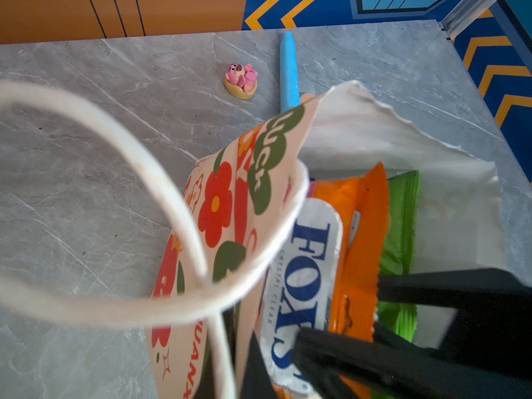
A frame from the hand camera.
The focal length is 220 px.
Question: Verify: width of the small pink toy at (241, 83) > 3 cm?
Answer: yes

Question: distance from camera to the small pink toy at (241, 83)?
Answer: about 15.7 in

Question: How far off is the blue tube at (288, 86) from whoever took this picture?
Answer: about 16.0 in

